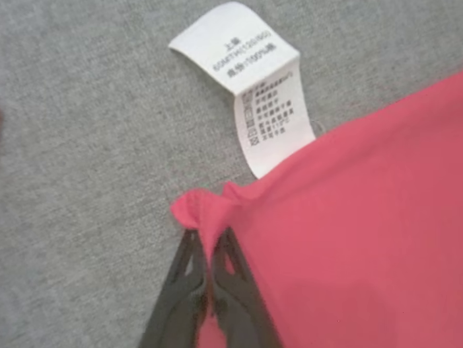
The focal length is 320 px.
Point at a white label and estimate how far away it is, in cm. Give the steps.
Location: (230, 42)
Endpoints: (209, 12), (299, 147)
Apparent span = sqrt((299 - 209)^2 + (147 - 12)^2) = 162 px
True span ≈ 5.4 cm
Depth = focal length * true span / apparent span = 320 * 5.4 / 162 = 10.7 cm
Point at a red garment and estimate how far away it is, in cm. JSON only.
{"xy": [433, 231], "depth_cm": 11.6}
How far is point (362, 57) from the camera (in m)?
0.112
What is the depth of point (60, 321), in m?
0.100
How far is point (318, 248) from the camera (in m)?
0.110
